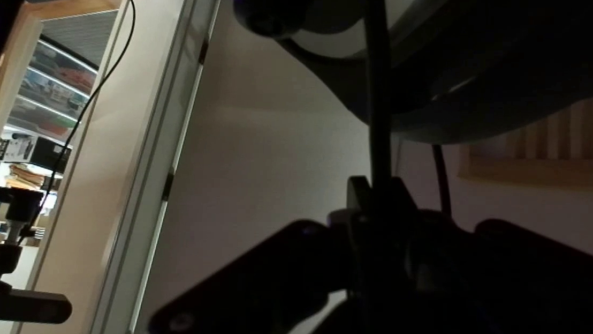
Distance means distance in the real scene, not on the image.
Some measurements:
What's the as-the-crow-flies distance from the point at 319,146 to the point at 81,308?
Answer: 3.5 feet
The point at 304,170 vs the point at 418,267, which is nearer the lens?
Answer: the point at 418,267
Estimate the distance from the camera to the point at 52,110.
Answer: 8.7 feet
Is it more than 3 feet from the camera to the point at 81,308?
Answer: yep
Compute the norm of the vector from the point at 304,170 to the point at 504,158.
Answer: 2.7 feet
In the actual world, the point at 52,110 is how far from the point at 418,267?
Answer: 10.0 feet
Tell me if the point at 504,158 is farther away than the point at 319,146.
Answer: nope
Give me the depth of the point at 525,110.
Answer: 0.5 feet
